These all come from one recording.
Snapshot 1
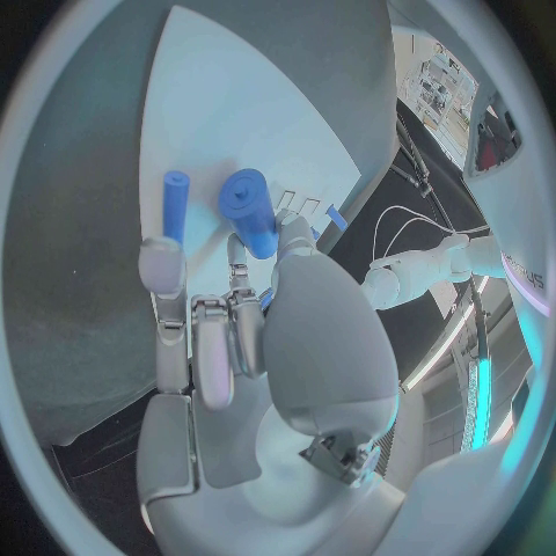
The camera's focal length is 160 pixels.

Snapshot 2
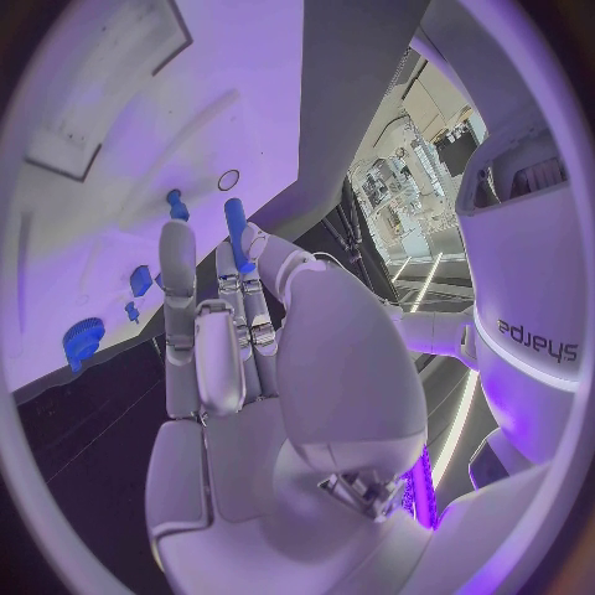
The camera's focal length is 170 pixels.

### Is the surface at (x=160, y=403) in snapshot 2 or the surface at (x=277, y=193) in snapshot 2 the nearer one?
the surface at (x=277, y=193) in snapshot 2

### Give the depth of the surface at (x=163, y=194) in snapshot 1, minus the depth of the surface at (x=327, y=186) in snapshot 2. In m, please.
-0.273 m

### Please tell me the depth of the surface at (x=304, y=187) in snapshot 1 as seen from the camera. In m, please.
~0.171 m

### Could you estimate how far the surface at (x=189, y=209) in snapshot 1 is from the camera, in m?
~0.092 m

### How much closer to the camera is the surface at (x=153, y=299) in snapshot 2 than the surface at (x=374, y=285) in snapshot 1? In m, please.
0.124 m

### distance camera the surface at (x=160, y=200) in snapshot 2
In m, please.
~0.093 m

